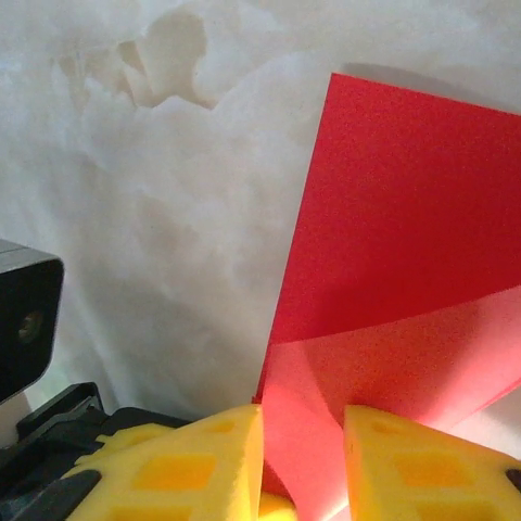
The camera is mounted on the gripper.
(1) Looking through the wrist camera, do I go up or down to face the layered red paper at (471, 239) head-on?
Solution: up
(2) how much further forward from the gripper tips to the layered red paper
Answer in centimeters. Number only.
Solution: 1.5
(3) Must the jaws be moved left so they line up with the layered red paper? Write 1 for yes and 0 for no.
Solution: 0
